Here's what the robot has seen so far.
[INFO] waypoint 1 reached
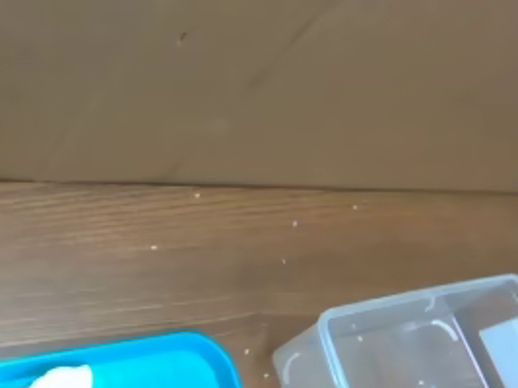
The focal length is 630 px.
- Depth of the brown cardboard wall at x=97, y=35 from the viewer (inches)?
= 17.2
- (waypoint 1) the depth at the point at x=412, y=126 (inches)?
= 28.8
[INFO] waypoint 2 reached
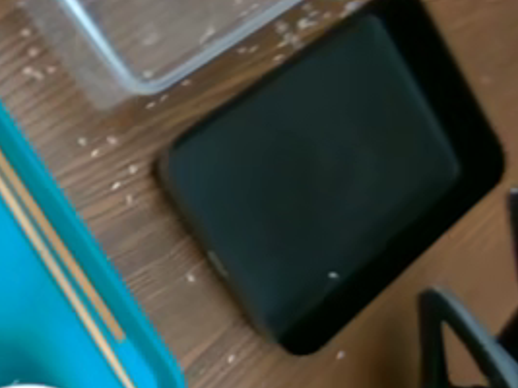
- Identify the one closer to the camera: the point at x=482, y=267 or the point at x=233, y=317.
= point at x=233, y=317
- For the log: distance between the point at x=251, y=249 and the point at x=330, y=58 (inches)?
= 6.9
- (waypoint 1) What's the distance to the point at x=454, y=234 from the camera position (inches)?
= 36.5
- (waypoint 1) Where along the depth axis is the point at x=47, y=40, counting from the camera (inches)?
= 16.7
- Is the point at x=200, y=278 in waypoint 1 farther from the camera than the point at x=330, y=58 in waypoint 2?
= yes
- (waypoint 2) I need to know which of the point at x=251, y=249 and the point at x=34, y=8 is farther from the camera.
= point at x=251, y=249
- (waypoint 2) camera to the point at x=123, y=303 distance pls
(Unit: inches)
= 16.6
